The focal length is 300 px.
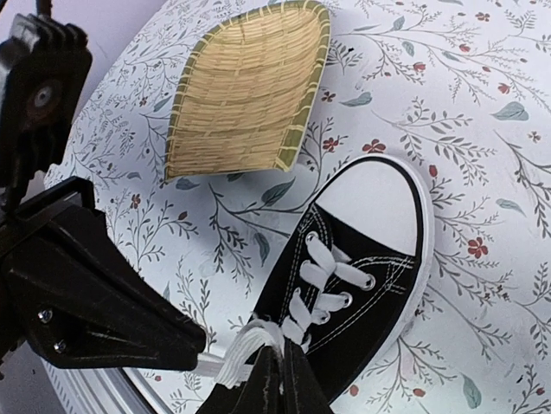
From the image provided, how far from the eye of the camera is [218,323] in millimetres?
219

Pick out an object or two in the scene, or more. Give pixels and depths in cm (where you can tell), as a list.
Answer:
- bunched white lace (246, 346)
- yellow woven basket mat (246, 86): 28.3 cm

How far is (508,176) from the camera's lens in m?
0.162

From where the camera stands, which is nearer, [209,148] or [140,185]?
[209,148]

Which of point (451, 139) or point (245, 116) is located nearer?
point (451, 139)

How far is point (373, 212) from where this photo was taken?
15.9cm

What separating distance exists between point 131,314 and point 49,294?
0.031m

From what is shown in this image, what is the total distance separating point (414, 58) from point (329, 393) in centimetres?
26.9

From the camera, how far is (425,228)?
0.498 ft

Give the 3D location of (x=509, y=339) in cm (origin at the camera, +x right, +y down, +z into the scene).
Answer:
(14.6, 8.3, 13.1)

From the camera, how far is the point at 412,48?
22.5 centimetres

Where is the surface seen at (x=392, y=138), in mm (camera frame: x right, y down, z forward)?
(89, -52, 209)

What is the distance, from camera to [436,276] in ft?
0.544

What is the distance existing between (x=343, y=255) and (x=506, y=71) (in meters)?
0.215

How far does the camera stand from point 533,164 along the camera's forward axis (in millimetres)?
154

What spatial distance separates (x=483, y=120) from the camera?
180 mm

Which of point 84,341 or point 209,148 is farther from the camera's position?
point 209,148

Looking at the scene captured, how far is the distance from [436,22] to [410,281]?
253mm
